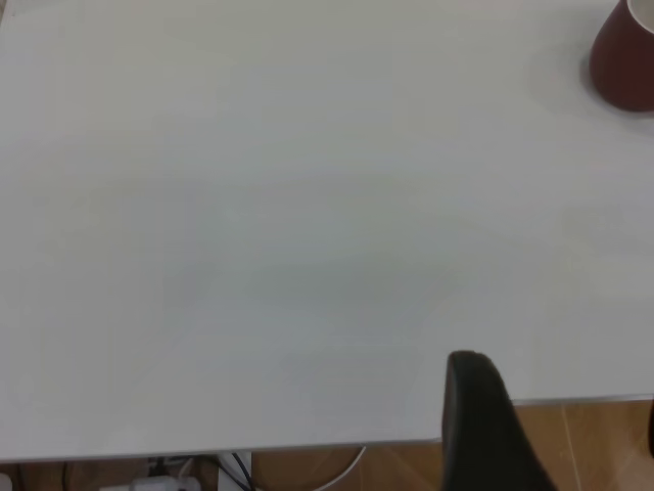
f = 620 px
As for the point at (161,341) and the point at (546,129), the farther away is the point at (546,129).
The distance between the lens and the point at (21,356) is 46.9 cm.
The camera sees the point at (578,368) at a depth of 45.3 cm.
From the viewpoint of this photo, the point at (165,287) is 48.8 cm away.
The distance from the camera to the point at (227,230) comes out to 50.8 cm.
